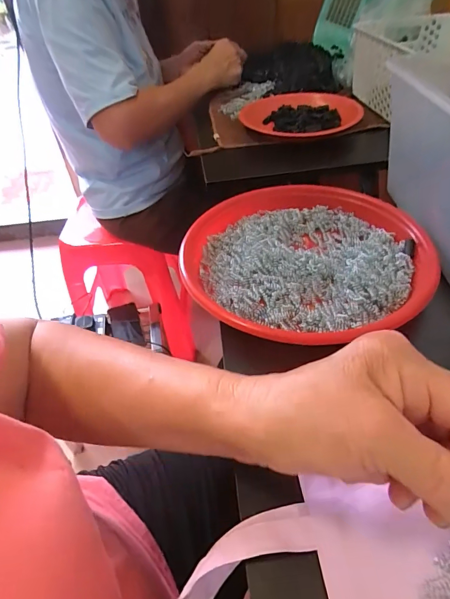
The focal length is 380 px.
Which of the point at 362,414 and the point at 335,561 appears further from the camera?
the point at 335,561

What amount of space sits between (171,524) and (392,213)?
411 millimetres

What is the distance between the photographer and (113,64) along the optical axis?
0.62m

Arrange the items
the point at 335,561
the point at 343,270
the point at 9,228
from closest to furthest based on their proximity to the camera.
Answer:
1. the point at 335,561
2. the point at 343,270
3. the point at 9,228

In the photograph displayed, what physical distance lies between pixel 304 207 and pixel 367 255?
0.372 feet

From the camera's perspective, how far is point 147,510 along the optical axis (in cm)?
42.0

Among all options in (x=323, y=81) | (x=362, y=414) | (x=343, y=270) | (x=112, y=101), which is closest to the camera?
(x=362, y=414)

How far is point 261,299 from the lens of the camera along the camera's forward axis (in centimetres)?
35.8

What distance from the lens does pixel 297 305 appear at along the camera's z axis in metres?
0.35

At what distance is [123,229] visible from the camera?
925 millimetres

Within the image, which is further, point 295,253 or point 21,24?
point 21,24

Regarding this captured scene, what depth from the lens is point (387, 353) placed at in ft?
0.57

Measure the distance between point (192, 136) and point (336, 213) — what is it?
52.4cm

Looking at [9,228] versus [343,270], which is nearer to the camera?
[343,270]

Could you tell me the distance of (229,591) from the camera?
0.42m

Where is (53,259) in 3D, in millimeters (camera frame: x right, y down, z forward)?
(-858, -202, 1888)

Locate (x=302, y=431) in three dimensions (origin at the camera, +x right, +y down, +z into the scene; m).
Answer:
(0.035, 0.060, 0.173)

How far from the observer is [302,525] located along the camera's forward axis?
22.1cm

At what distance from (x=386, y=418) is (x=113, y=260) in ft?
3.26

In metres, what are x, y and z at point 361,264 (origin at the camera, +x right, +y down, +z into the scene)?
(0.131, -0.034, 0.372)

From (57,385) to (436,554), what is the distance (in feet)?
0.84

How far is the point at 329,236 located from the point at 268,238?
7.0 centimetres

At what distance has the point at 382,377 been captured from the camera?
0.17 metres
